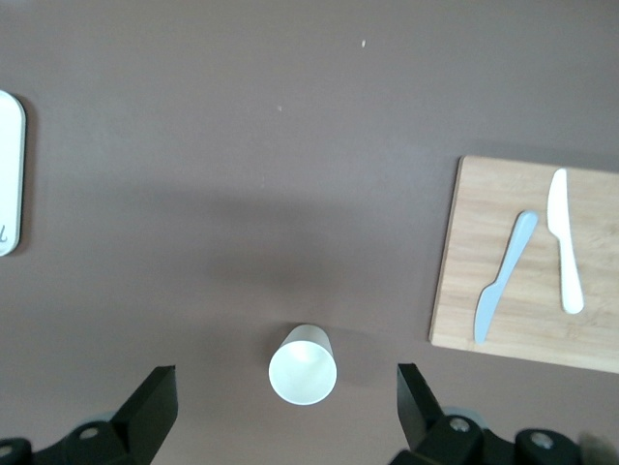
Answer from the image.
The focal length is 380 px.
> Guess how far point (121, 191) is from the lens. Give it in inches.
19.4 in.
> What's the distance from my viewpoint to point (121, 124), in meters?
0.483 m.
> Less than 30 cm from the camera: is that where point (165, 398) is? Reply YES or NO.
YES.
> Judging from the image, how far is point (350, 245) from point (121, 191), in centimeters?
31.0 cm.
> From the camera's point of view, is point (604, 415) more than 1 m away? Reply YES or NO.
NO.
